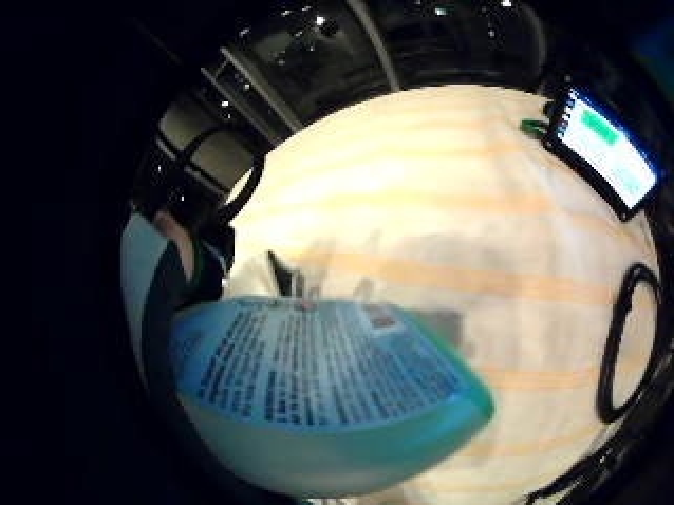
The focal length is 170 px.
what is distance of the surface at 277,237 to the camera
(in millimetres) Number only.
233
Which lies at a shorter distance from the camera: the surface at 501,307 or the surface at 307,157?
surface at 501,307
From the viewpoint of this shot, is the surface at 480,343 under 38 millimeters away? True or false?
false
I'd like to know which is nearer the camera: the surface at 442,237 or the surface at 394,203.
surface at 442,237
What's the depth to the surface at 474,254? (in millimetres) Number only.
91
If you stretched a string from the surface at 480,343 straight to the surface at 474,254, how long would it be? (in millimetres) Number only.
62
